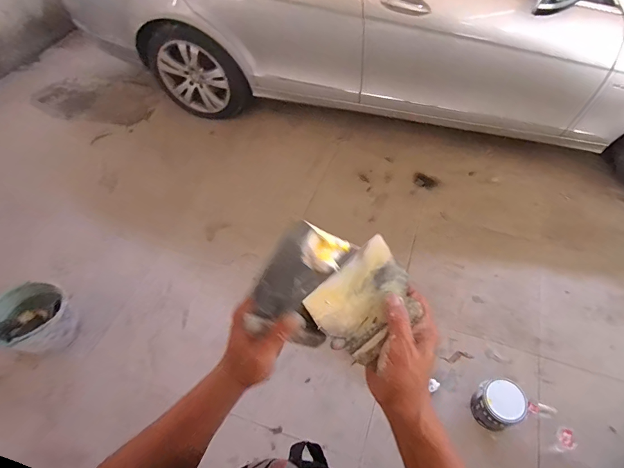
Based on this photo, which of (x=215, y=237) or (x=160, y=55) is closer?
(x=215, y=237)

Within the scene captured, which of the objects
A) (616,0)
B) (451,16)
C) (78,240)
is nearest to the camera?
(616,0)

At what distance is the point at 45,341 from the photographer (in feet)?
4.83

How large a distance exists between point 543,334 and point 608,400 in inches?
11.71

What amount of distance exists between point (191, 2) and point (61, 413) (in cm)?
193.2

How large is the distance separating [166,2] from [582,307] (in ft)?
8.38

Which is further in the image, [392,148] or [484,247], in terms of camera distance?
[392,148]

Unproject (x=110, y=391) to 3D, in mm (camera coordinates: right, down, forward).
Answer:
(-797, 629, 1514)

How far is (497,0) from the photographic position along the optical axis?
1551 mm

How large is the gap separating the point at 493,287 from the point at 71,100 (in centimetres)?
269.2

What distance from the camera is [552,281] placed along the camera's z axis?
1.57 meters

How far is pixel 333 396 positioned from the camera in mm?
1395

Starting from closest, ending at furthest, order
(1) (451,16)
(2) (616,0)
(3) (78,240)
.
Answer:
(2) (616,0)
(1) (451,16)
(3) (78,240)

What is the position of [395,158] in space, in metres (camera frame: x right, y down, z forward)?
(0.485, -0.432, 2.067)

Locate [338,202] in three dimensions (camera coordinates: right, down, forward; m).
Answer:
(0.150, -0.168, 1.928)

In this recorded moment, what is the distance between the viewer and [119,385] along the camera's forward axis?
1.53 m

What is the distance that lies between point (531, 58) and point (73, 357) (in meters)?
2.35

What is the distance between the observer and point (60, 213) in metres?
2.03

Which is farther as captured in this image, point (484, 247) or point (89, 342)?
point (484, 247)

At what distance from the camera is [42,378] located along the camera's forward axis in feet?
4.85

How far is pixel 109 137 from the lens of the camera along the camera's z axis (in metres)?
2.32

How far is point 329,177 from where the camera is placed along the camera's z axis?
205.4 cm

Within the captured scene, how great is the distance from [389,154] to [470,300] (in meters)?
0.94
